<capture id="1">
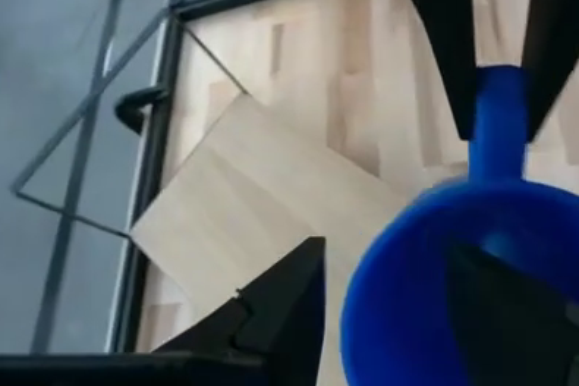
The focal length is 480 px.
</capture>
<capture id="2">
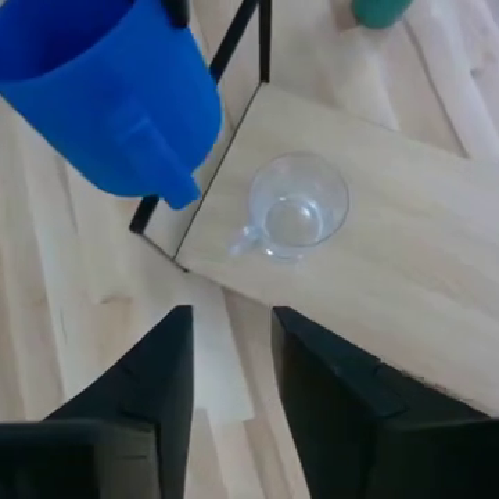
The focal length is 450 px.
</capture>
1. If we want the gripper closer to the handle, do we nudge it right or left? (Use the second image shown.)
left
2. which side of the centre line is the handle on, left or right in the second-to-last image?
right
